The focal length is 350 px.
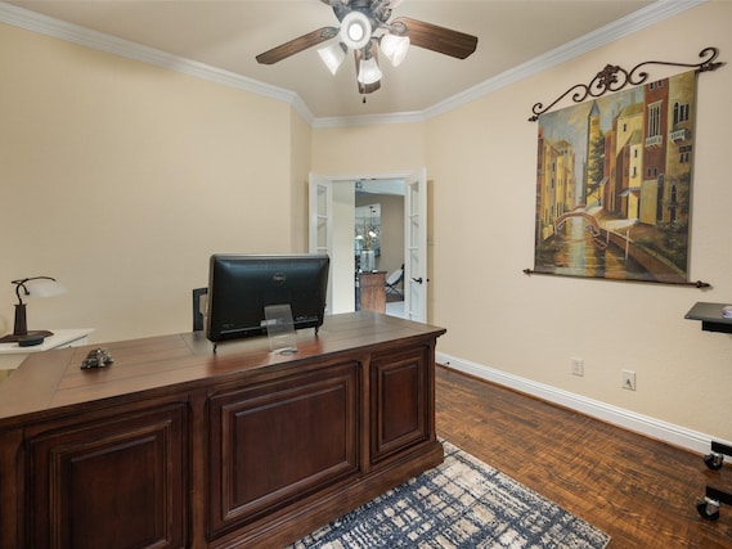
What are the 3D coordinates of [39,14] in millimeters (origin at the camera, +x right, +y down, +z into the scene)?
(-2210, -1759, 2418)

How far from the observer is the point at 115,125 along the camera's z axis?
2755 millimetres

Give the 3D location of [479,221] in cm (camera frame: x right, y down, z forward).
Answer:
(114, -53, 355)

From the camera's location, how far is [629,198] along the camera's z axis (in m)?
2.44

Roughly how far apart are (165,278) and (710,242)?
3907 millimetres

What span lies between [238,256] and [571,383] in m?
2.74

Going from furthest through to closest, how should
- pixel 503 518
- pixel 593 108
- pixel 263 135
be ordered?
pixel 263 135, pixel 593 108, pixel 503 518

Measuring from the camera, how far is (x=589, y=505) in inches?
69.6

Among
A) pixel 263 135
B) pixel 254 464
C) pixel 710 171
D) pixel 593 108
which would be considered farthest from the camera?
pixel 263 135

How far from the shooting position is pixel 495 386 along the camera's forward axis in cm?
333

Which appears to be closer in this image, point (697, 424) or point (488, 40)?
point (697, 424)

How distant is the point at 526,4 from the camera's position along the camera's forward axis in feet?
7.48

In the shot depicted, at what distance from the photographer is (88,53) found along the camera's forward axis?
2.64 meters

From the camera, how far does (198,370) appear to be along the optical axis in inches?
52.5

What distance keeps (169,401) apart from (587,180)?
300cm

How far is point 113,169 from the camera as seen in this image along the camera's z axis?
276cm

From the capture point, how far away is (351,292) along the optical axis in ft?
19.5

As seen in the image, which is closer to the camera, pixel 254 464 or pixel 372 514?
pixel 254 464

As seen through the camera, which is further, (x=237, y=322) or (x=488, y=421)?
(x=488, y=421)

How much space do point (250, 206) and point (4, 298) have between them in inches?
73.6

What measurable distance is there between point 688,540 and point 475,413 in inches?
53.6

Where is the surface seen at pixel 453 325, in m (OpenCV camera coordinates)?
(0.95, 0.56, 3.84)

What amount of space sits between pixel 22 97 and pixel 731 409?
494 centimetres
